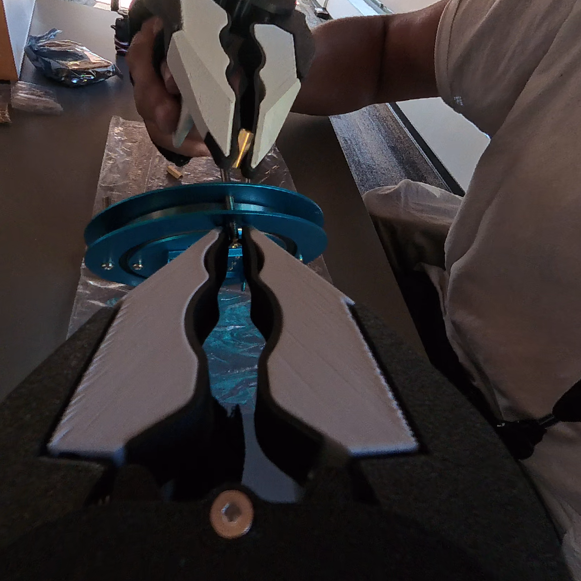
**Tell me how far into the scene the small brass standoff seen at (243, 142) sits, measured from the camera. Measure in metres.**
~0.151 m

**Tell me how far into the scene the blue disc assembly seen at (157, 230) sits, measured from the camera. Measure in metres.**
~0.142 m

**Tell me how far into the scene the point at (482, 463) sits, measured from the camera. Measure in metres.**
~0.069 m

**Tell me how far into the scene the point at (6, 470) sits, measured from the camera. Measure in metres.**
~0.056 m

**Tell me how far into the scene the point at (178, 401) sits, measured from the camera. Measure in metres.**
~0.070 m

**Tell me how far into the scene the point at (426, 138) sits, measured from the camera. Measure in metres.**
~2.442 m

